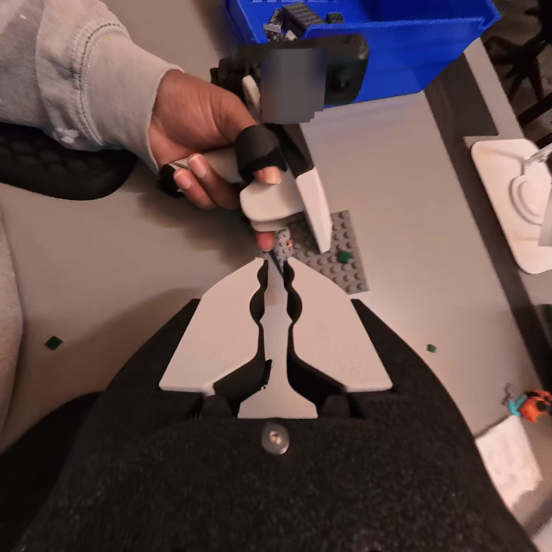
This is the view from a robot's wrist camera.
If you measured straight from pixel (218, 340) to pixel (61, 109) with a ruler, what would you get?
The distance is about 22.4 cm.
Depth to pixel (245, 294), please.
Estimated at 9.7 cm.
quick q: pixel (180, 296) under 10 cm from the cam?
no
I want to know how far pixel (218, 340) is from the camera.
7.7 cm or so.
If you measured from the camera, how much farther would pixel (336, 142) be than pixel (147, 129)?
The gap is 13.9 cm.
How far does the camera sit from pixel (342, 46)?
Pixel (342, 46) sits about 17.8 cm away.
